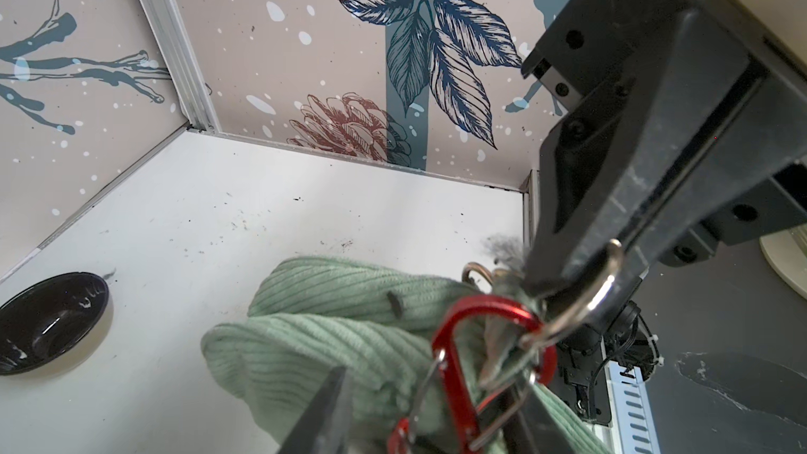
Compute the lateral displacement of the red clip from the center of the fingertips. (in mm)
Answer: 7 mm right.
